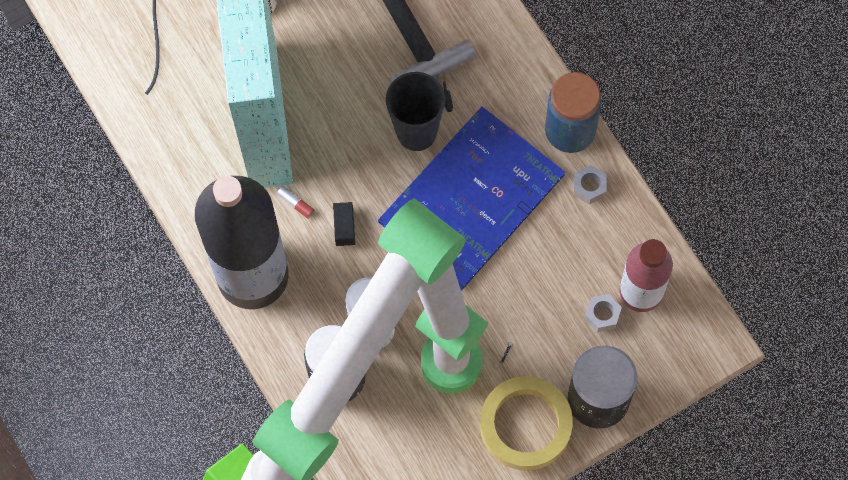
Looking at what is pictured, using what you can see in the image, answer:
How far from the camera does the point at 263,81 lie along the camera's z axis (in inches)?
91.21

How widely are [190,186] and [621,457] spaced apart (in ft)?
2.871

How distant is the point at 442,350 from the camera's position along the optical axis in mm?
2378

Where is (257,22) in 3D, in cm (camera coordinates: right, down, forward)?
(-18.6, -24.3, 233.9)

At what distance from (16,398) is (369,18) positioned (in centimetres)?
90.0

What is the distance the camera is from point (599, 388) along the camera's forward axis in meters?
2.384

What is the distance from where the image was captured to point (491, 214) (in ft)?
8.384

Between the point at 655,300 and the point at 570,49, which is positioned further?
the point at 570,49

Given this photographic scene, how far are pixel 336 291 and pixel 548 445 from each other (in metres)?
0.320

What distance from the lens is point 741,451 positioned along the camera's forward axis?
311.1 cm

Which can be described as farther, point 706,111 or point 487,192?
point 706,111

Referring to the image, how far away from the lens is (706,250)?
10.529ft

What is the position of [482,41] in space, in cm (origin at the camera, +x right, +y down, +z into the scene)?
(7.4, -25.0, 263.9)

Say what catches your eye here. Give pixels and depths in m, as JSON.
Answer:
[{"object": "block", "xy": [344, 224], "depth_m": 2.537}]

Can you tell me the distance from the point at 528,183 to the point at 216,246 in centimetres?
44.5

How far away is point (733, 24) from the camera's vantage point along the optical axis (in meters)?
3.326

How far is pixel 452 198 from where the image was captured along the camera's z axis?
2563 mm

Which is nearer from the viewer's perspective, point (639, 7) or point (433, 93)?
point (433, 93)
